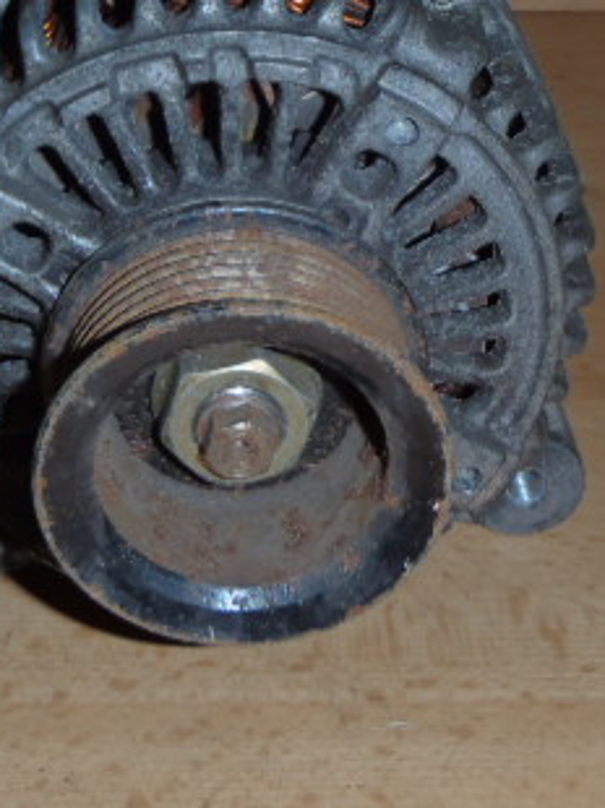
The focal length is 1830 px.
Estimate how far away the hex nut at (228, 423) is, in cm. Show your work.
Endpoints: (155, 402), (322, 402)
Physical size: about 2.7 cm
Apparent size = 322 - 155 = 167 px
Depth = focal length * physical size / apparent size = 1830 * 2.7 / 167 = 29.6 cm
